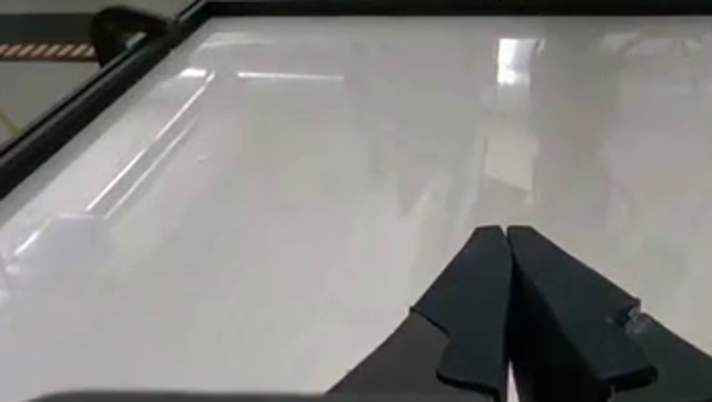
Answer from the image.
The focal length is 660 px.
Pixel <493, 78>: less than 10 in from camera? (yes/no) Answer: No
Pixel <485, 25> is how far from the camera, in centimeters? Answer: 57.3 cm
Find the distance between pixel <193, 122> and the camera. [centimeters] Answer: 48.5 cm
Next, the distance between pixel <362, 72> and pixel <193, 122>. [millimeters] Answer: 134 mm
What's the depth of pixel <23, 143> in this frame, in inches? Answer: 18.1 in
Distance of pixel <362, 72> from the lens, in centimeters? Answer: 52.5 cm
